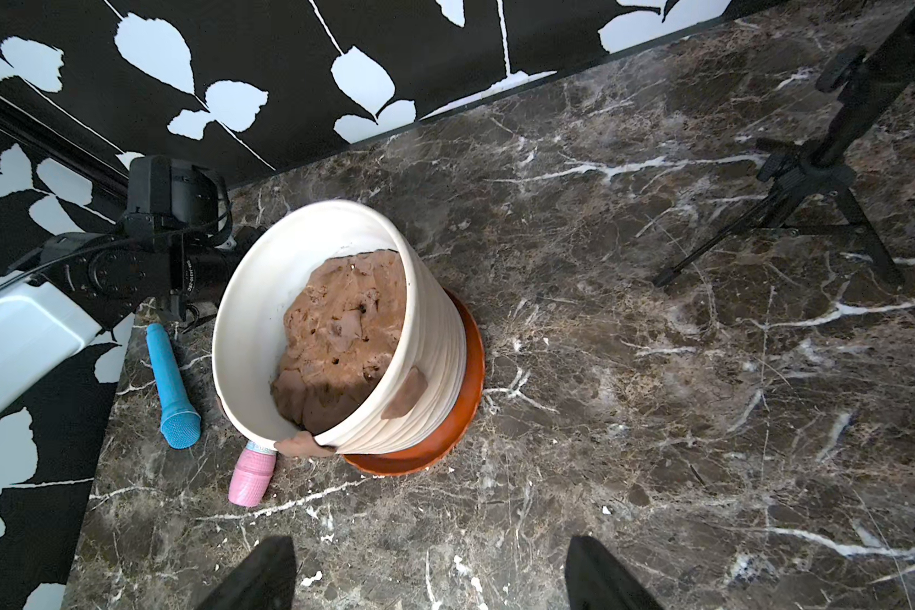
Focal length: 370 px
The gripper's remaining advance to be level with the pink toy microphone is 273 mm.
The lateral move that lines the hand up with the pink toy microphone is 208 mm left.
